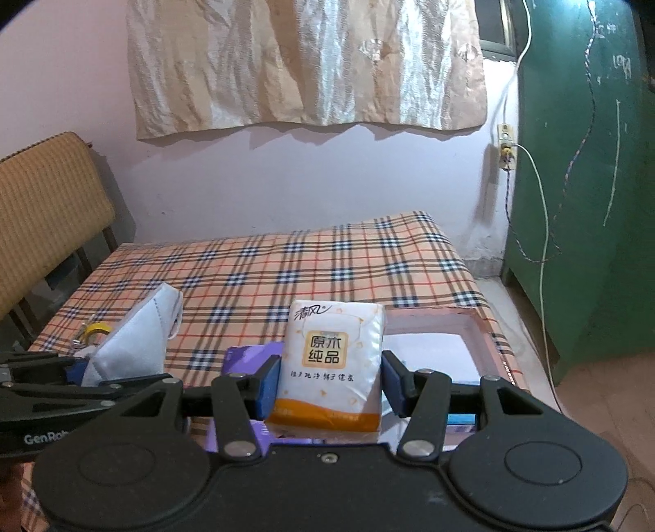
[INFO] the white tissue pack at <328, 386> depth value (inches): 4.8
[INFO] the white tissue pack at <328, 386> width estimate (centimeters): 4.3
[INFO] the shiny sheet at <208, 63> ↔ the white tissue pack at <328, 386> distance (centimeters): 114.6
